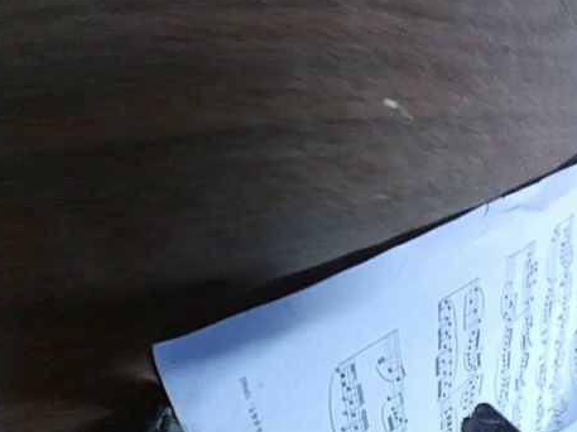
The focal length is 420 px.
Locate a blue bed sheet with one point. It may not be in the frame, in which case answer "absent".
absent

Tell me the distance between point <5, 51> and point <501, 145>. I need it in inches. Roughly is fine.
roughly 6 inches

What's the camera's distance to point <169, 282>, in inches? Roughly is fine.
roughly 4 inches

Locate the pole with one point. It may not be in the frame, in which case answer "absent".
absent

